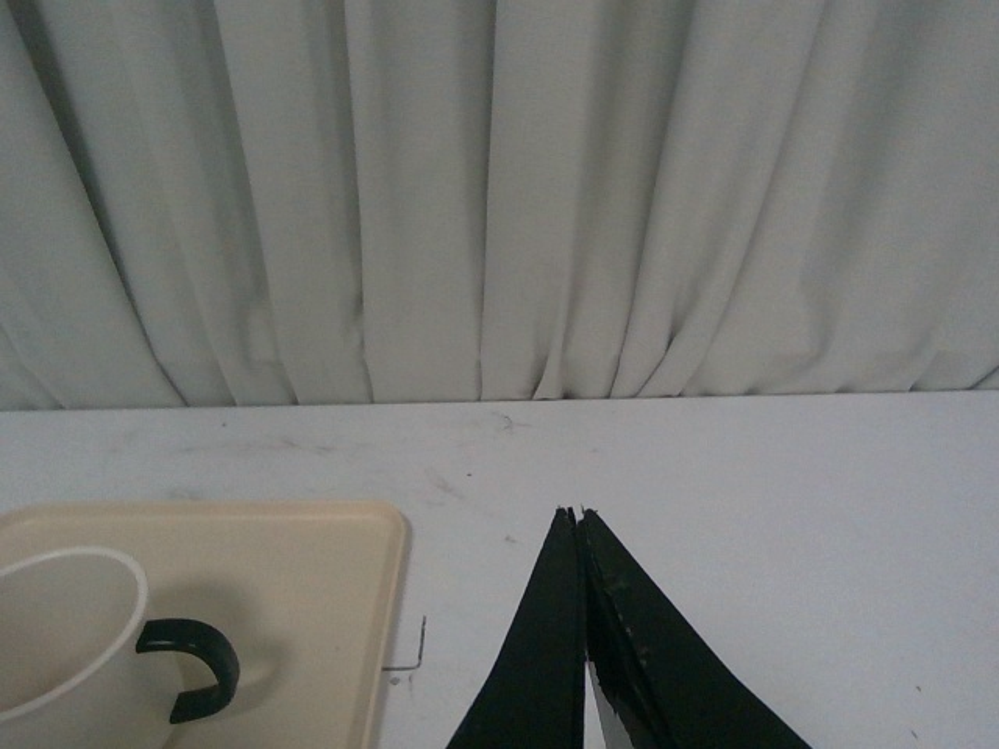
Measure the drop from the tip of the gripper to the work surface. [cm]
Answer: The drop is 26.6 cm.
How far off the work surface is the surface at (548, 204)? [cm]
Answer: Its height is 20.5 cm.
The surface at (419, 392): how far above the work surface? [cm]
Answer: Its height is 1.7 cm.
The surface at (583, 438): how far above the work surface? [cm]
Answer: It's 0.0 cm up.
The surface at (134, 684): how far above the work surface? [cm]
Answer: Its height is 7.3 cm.
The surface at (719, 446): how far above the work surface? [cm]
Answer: Its height is 0.0 cm.
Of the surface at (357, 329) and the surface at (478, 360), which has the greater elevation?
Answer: The surface at (357, 329) is higher.
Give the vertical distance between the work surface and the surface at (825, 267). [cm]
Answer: It's 13.8 cm up.
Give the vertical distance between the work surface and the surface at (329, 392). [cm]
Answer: It's 1.9 cm up.
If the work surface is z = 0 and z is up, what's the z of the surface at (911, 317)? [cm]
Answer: Its height is 9.1 cm.
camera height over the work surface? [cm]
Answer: It's 33.9 cm up.
